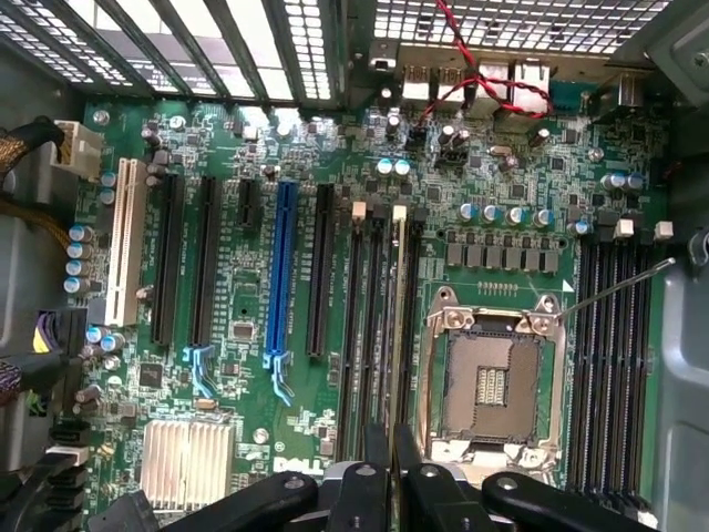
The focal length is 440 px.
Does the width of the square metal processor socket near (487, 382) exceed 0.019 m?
Yes
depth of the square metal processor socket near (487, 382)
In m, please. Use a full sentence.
The distance between the camera and the square metal processor socket near (487, 382) comes out to 0.234 m.
